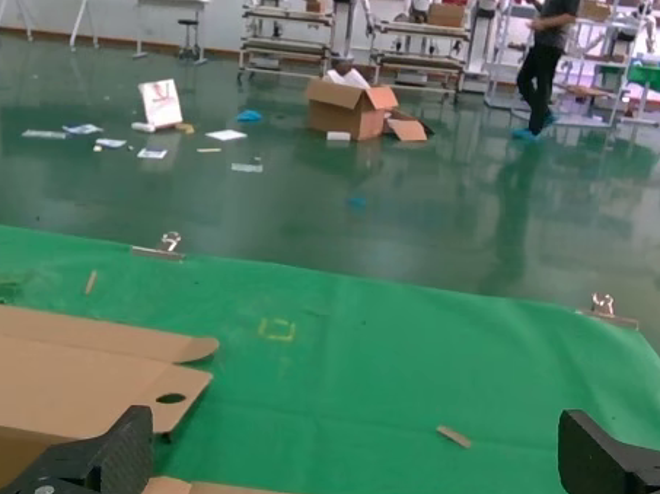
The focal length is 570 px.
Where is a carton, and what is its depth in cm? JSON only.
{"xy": [340, 108], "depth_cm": 425.8}
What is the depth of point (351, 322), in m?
0.66
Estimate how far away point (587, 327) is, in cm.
70.3
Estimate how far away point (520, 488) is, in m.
0.46
